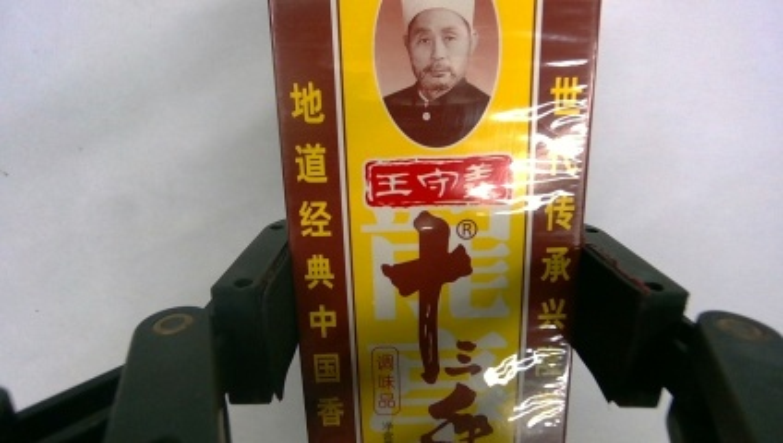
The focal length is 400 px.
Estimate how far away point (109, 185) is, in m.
0.123
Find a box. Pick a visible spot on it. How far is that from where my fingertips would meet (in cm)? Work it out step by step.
Where the fingertips would meet: at (425, 248), depth ≈ 11.4 cm
Box: at (436, 87), depth ≈ 7.1 cm
Ahead = object depth - fingertip depth = 7.1 - 11.4 = -4.3 cm
Right of the fingertips ≈ -0.2 cm
Down from the fingertips ≈ -3.1 cm
Distance = sqrt(ahead^2 + right^2 + down^2) = sqrt((-4.3)^2 + (-0.2)^2 + (-3.1)^2) = 5.3 cm
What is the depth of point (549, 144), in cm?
7.3
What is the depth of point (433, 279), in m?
0.080
